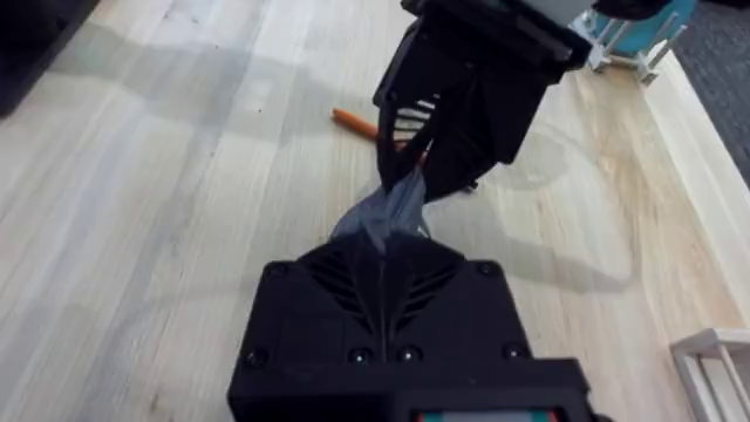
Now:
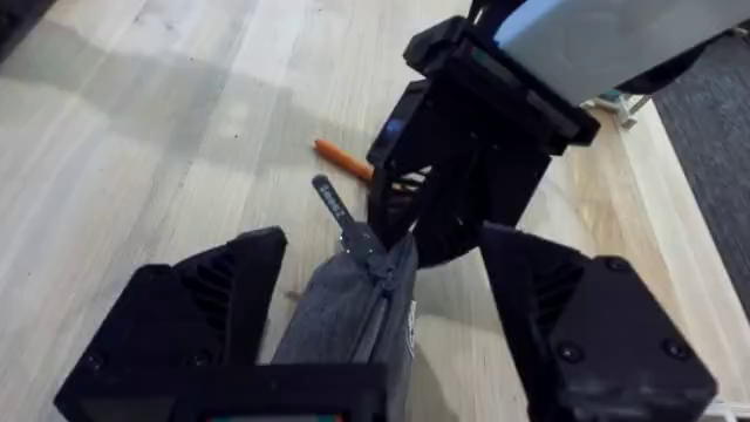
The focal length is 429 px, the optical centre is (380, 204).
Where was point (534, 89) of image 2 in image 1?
[522, 14]
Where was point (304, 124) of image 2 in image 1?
[321, 97]
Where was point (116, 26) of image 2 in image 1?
[148, 23]
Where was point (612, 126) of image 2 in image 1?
[631, 81]
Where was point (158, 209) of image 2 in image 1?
[193, 175]
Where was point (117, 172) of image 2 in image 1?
[156, 146]
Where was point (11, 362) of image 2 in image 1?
[76, 305]
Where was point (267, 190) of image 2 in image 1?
[291, 156]
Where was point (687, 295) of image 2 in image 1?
[719, 238]
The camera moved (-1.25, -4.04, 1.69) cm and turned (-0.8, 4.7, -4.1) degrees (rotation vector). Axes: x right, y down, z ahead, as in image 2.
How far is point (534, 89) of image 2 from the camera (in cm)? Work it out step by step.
In image 1: (522, 14)
Lens distortion: small
Without the rotation = (522, 14) rotated by (0.8, -4.7, 4.1) degrees = (498, 21)
Parallax in y = 21 - 89 = -68 px
Pixels from centre = 21 - 204 = -183 px
Depth = (focal length · move down - pixels from centre · move ahead) / parallax = (429 · (-4.04) - (-183) · 1.69) / (-68) = (-1733.16 - (-309.27)) / (-68) = -1423.89 / (-68) = 20.9 cm
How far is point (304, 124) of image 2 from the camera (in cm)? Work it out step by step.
In image 1: (321, 97)
Lens distortion: small
Without the rotation = (321, 97) rotated by (0.8, -4.7, 4.1) degrees = (293, 84)
Parallax in y = 84 - 124 = -40 px
Pixels from centre = 84 - 204 = -120 px
Depth = (focal length · move down - pixels from centre · move ahead) / parallax = (429 · (-4.04) - (-120) · 1.69) / (-40) = (-1733.16 - (-202.8)) / (-40) = -1530.36 / (-40) = 38.3 cm
